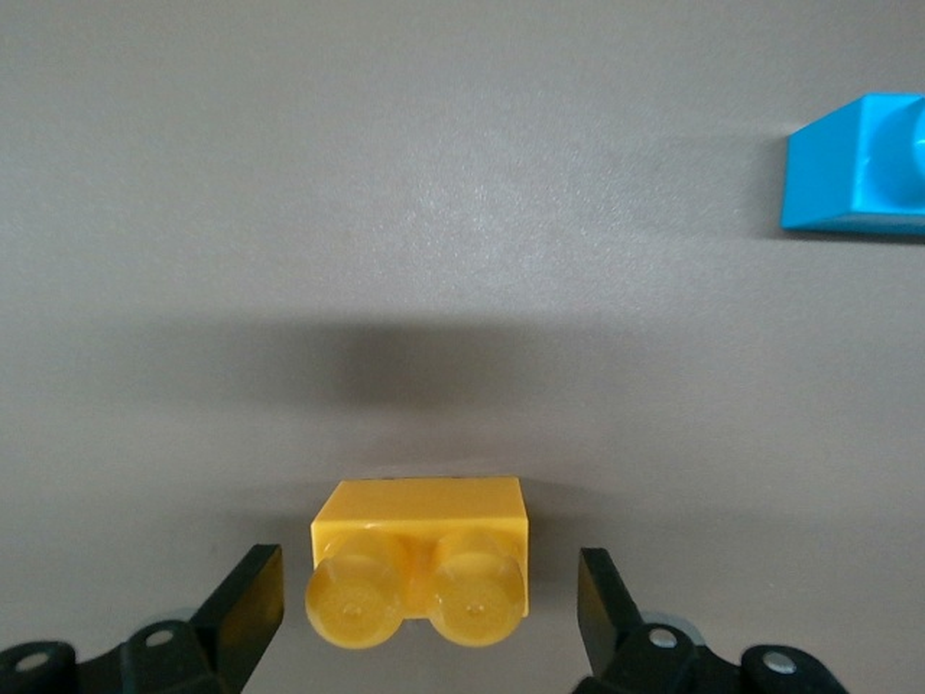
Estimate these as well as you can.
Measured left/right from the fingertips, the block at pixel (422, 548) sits 0.2cm left.
